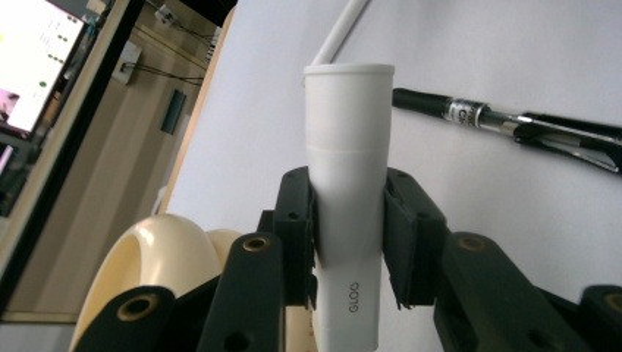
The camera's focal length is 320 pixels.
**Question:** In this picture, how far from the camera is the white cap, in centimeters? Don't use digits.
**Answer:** eight centimetres

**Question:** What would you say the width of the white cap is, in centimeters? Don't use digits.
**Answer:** two centimetres

